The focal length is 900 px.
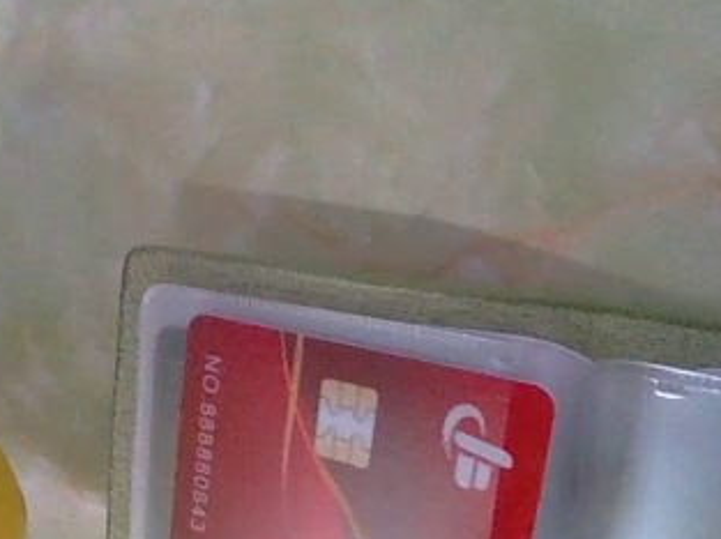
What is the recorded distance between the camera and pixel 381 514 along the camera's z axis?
0.125 metres

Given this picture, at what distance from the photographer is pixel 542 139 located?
12.2cm

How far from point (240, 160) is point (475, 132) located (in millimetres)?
43

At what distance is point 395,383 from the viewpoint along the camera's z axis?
123 millimetres

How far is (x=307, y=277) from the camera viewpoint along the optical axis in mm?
144

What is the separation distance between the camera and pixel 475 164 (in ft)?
0.417

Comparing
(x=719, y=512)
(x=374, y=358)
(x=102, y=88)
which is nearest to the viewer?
(x=719, y=512)

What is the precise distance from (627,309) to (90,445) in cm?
11.0

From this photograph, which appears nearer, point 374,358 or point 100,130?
point 374,358

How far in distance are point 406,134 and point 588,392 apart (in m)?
0.046

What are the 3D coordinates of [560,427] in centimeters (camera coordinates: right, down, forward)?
(2.5, 2.0, 11.2)

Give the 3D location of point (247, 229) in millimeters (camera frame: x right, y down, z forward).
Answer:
(-19, -7, 151)

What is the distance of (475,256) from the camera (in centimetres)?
12.8

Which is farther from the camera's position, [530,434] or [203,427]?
[203,427]

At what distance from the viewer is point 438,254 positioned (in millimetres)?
131

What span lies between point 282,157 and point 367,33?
0.077ft

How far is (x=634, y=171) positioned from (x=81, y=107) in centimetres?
10.7

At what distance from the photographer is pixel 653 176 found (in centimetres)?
11.4

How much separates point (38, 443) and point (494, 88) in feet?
0.400

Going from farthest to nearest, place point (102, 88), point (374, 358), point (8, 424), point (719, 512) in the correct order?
point (8, 424)
point (102, 88)
point (374, 358)
point (719, 512)

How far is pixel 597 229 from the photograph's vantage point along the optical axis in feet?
0.387

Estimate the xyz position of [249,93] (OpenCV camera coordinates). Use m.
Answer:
(-0.018, -0.029, 0.150)

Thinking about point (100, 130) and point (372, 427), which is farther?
point (100, 130)
